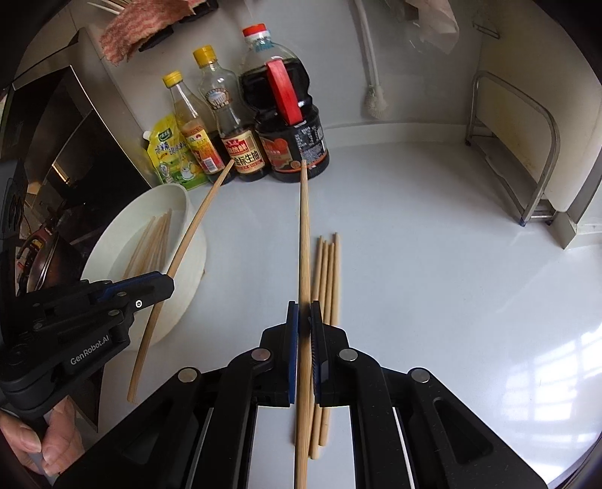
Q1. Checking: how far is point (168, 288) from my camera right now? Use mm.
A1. 151

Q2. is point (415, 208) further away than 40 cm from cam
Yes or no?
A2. no

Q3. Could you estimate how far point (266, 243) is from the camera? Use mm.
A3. 308

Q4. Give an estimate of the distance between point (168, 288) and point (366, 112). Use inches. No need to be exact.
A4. 16

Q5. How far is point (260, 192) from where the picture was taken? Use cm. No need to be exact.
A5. 38

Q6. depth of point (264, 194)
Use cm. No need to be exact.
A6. 37

